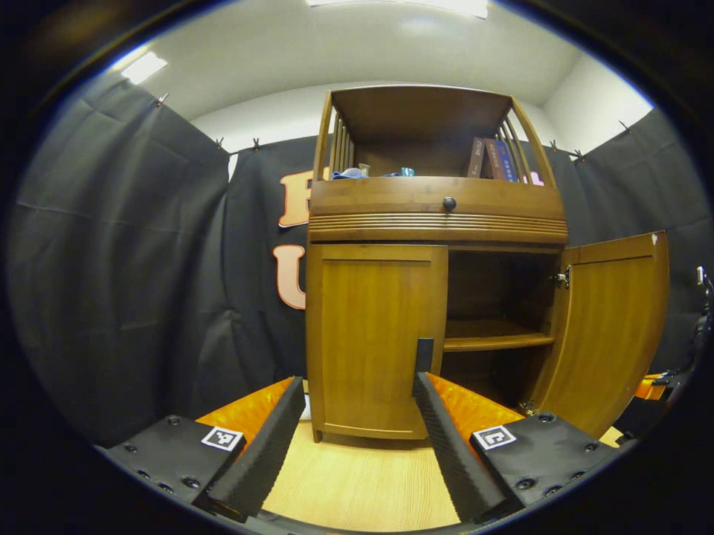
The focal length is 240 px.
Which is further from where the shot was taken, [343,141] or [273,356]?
[273,356]

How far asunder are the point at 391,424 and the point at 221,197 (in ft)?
4.404

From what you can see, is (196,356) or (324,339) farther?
(196,356)

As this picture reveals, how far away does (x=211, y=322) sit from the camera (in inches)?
37.13

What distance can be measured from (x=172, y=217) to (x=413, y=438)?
3.924 feet

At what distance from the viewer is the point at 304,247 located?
1.040 meters

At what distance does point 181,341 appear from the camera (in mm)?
757

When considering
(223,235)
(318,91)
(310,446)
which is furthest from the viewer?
(318,91)

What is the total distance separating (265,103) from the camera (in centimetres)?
129.5

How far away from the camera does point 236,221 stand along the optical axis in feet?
3.654

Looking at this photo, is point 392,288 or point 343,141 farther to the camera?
point 343,141

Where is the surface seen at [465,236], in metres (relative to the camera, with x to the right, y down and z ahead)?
(0.205, -0.066, 0.411)

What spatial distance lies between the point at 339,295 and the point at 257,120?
5.297 feet

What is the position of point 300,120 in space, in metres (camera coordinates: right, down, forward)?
(-0.360, -1.051, 1.202)

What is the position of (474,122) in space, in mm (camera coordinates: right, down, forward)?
(432, -611, 642)

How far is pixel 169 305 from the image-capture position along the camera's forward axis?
72.3 cm

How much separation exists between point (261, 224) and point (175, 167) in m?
0.556

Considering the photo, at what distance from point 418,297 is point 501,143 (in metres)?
0.678

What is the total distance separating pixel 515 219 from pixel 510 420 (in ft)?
1.462

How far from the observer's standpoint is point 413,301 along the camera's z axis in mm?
431

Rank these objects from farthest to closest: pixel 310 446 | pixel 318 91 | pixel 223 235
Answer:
pixel 318 91, pixel 223 235, pixel 310 446

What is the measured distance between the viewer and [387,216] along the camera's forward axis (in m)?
0.444

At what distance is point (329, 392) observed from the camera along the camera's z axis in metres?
0.457
